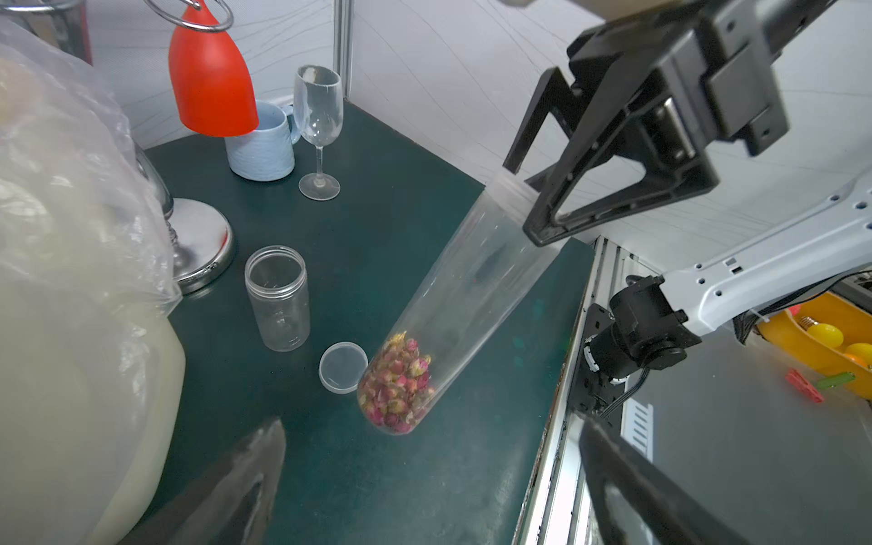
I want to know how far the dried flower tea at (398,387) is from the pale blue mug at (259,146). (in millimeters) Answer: It comes to 435 millimeters.
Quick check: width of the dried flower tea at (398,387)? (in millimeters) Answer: I'd estimate 48 millimeters.
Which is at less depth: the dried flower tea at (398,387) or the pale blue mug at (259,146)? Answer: It looks like the dried flower tea is nearer.
